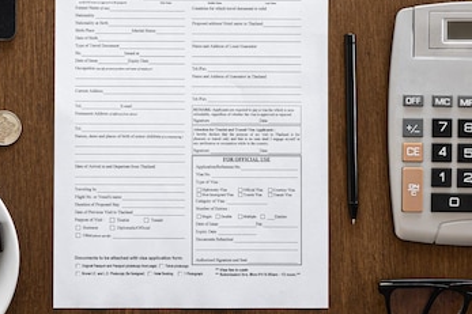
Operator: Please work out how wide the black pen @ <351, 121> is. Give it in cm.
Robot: It measures about 0.7 cm.
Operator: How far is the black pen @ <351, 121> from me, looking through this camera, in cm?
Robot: It's 83.6 cm away.
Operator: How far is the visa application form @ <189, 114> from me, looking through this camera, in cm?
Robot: That's 84.4 cm.
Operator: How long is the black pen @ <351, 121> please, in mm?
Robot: 145 mm, roughly.
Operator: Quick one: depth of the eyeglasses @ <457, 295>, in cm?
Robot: 83.9 cm, roughly.
